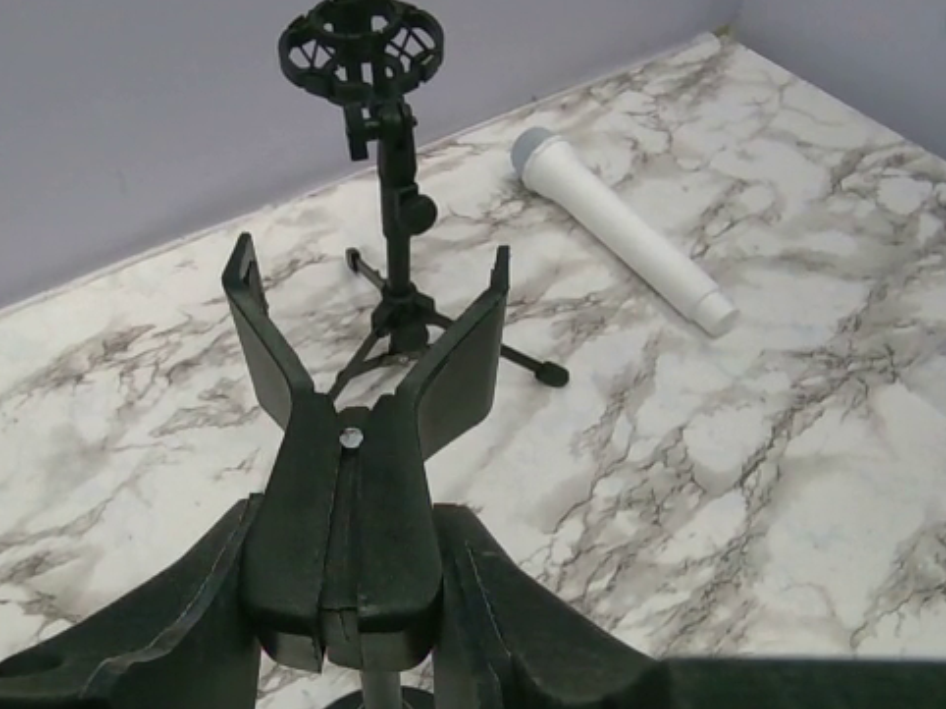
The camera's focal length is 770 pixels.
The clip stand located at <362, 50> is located 35.8 cm from the end effector's fingertips.
